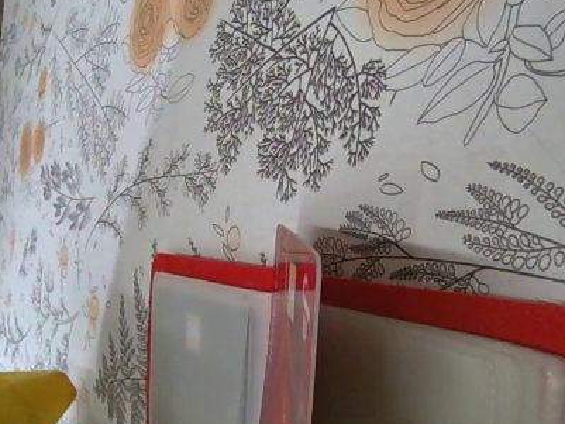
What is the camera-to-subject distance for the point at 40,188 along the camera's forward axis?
36.0cm

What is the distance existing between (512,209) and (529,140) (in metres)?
0.01

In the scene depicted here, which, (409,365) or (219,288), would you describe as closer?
(409,365)

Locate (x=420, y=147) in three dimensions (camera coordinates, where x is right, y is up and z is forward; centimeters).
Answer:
(2.7, 1.3, 10.9)

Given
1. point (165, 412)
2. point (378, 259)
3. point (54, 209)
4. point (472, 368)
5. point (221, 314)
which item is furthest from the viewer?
point (54, 209)

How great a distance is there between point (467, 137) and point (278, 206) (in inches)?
2.30

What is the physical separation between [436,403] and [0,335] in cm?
42.5

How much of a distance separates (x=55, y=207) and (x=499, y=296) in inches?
11.35

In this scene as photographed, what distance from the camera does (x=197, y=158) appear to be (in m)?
0.19

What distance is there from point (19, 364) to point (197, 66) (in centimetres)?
28.4

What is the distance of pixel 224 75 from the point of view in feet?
0.58

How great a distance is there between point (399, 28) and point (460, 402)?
0.249 ft

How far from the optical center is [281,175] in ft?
0.48

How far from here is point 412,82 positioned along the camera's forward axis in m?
0.11

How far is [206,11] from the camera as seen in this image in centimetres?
19.0

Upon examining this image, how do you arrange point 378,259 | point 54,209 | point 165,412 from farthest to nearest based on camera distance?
point 54,209 > point 165,412 > point 378,259

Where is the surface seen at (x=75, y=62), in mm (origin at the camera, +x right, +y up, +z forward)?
(-114, 82, 313)

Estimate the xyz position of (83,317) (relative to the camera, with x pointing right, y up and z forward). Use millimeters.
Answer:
(-98, -52, 269)

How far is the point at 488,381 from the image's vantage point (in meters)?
0.08

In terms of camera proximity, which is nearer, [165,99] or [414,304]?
[414,304]

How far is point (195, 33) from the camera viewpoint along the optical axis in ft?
0.64

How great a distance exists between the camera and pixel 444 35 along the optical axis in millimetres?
108

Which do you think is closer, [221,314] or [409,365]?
[409,365]
